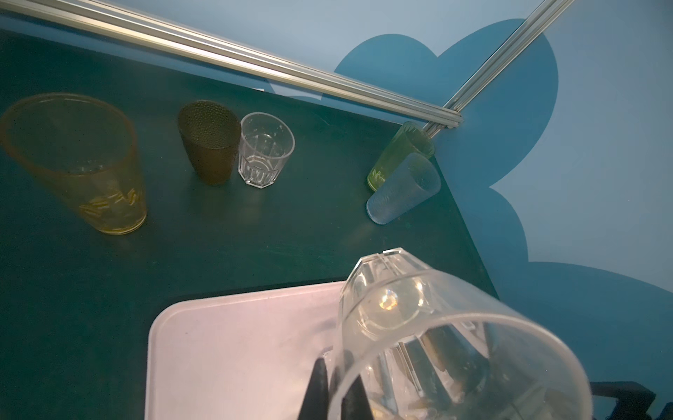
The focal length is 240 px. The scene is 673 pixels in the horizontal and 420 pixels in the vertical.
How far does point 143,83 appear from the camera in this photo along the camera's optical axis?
39.2 cm

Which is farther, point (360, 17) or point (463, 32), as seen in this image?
point (463, 32)

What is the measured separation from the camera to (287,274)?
379 mm

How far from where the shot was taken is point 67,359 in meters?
0.239

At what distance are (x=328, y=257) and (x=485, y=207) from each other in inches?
20.93

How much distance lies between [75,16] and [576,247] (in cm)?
96.3

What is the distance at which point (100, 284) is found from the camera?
0.272 m

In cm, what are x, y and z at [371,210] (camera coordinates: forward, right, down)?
(50.4, 8.4, -3.8)

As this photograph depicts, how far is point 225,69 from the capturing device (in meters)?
0.458

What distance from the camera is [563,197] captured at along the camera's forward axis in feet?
1.802

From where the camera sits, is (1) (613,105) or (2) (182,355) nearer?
(2) (182,355)

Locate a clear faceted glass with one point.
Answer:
[455,345]

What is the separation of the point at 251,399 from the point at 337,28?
0.602 metres

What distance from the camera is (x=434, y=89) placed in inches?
26.10

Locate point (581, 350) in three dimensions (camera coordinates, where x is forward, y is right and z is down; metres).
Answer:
(0.533, 0.569, 0.253)

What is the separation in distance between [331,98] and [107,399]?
0.628 m

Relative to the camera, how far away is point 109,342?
258mm

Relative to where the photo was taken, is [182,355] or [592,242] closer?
[182,355]
